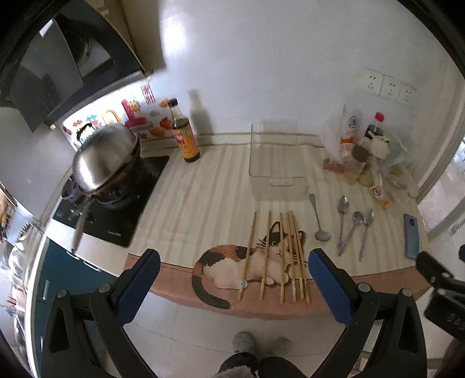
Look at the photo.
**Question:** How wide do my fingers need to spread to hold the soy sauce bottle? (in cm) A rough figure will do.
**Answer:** Approx. 6 cm.

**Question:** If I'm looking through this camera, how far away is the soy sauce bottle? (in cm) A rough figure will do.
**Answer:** Approx. 52 cm.

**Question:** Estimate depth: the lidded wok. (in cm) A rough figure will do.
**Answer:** Approx. 41 cm.

